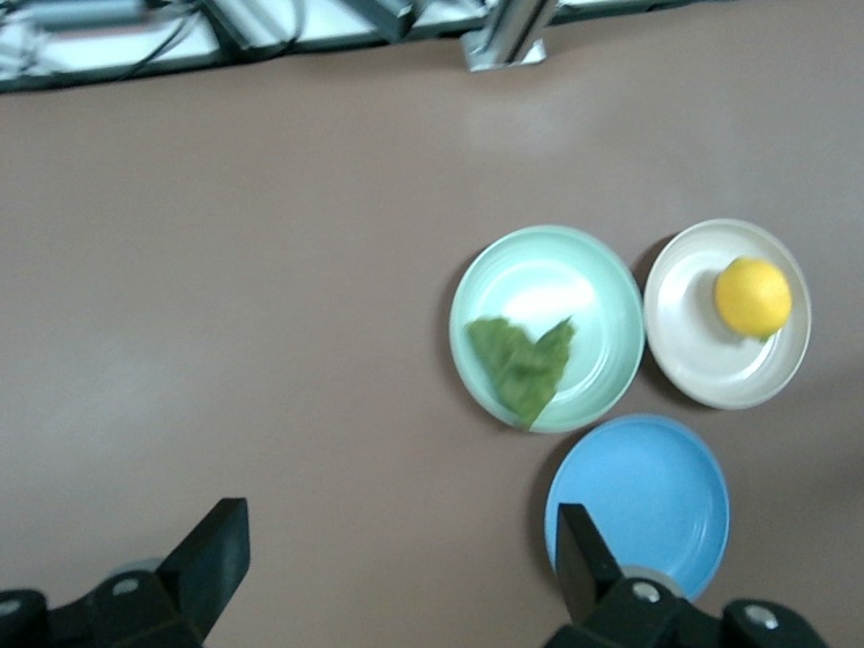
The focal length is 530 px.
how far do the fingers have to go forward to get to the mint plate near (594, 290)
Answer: Roughly 0.390 metres.
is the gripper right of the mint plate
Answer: No
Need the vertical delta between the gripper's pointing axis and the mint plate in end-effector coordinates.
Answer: Looks like 0.069 metres up.
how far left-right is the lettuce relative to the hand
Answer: About 0.091 metres right, I think.
